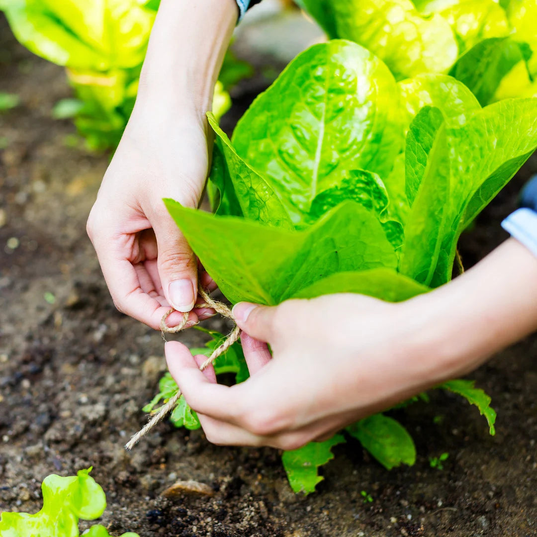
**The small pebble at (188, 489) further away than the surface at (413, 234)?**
yes

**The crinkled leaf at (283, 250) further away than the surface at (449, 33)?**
no

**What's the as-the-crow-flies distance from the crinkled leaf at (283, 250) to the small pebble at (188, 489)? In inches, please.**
9.4

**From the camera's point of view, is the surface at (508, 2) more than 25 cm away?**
yes

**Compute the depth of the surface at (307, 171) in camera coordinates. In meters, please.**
0.604

